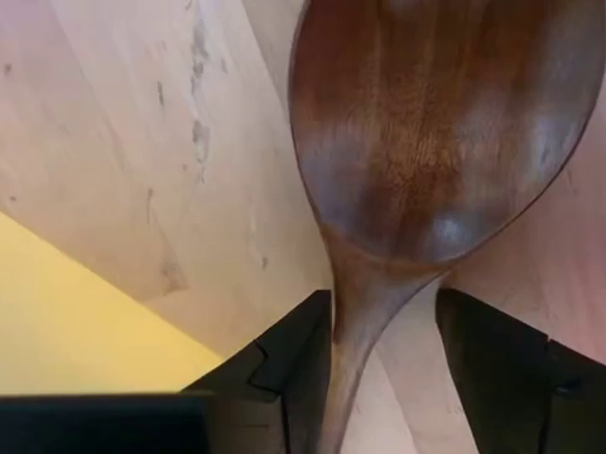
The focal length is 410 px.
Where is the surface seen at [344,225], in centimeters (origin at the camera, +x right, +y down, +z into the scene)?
(0.9, 0.0, 8.5)

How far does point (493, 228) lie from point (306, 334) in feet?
0.139

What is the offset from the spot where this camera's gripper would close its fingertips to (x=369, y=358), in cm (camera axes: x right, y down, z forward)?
(-0.3, 1.8, 0.7)

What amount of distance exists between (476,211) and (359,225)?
2.4cm

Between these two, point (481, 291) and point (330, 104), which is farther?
point (481, 291)

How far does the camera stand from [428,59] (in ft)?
0.231

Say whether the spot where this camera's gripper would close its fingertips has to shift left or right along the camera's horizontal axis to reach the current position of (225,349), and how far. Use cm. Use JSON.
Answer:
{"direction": "left", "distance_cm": 4.5}

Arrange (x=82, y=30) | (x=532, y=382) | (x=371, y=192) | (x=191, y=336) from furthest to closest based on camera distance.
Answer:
(x=191, y=336)
(x=82, y=30)
(x=371, y=192)
(x=532, y=382)

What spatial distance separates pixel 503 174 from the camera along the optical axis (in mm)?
74

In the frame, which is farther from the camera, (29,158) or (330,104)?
(29,158)

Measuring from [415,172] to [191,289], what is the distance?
0.075 m

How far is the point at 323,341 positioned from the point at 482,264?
0.144 feet

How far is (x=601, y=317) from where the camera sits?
96 millimetres

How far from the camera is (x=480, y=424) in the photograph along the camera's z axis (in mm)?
79

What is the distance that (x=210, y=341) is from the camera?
0.125m

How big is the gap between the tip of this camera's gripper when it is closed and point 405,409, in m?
0.037

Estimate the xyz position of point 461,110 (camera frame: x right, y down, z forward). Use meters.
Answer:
(0.029, -0.021, 0.072)

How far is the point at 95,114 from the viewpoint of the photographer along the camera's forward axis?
0.360ft

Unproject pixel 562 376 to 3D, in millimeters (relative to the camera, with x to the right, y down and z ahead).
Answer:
(39, 23, 57)

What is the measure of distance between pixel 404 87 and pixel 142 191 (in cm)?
7.5

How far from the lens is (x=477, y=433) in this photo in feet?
0.267

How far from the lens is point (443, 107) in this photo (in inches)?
2.85

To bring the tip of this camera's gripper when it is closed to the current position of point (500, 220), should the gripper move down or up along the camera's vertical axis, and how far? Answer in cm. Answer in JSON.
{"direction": "up", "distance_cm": 2.2}

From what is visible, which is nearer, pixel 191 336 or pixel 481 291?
pixel 481 291

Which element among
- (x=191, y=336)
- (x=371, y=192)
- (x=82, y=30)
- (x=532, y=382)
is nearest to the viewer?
(x=532, y=382)

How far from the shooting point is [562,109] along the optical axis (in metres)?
0.068

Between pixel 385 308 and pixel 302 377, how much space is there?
0.034m
